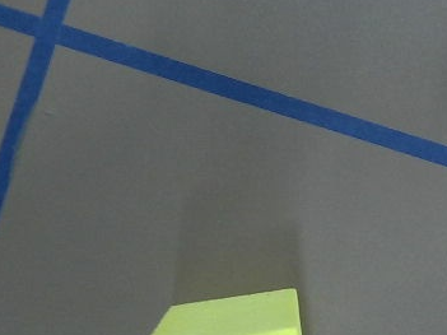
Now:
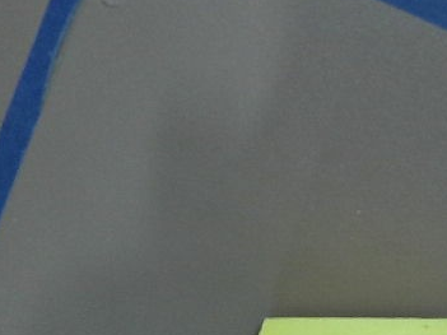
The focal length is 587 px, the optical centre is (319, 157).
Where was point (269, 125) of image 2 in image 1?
[156, 176]
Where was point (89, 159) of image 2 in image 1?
[43, 211]
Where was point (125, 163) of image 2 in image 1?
[67, 210]
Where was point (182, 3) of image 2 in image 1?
[95, 108]
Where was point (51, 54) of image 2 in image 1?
[13, 147]
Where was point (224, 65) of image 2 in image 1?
[125, 143]
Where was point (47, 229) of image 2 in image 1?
[19, 259]
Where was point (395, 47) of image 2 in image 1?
[227, 122]
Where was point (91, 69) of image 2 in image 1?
[40, 154]
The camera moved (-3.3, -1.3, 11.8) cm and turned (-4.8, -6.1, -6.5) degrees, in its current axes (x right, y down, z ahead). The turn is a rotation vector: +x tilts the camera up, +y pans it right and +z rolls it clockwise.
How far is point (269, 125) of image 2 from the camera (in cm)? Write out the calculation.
In image 1: (156, 176)
Lens distortion: small
Without the rotation = (156, 176) rotated by (4.8, 6.1, 6.5) degrees = (223, 112)
Parallax in x = 223 - 269 = -46 px
Pixels from centre = 223 - 319 = -96 px
Depth = (focal length × move right - pixels from centre × move ahead) / parallax = (587 × (-3.3) - (-96) × 11.8) / (-46) = (-1937.1 - (-1132.8)) / (-46) = -804.3 / (-46) = 17.5 cm
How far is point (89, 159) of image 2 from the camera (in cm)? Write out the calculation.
In image 1: (43, 211)
Lens distortion: small
Without the rotation = (43, 211) rotated by (4.8, 6.1, 6.5) degrees = (115, 134)
Parallax in x = 115 - 89 = 26 px
Pixels from centre = 115 - 319 = -204 px
Depth = (focal length × move right - pixels from centre × move ahead) / parallax = (587 × (-3.3) - (-204) × 11.8) / 26 = (-1937.1 - (-2407.2)) / 26 = 470.1 / 26 = 18.1 cm
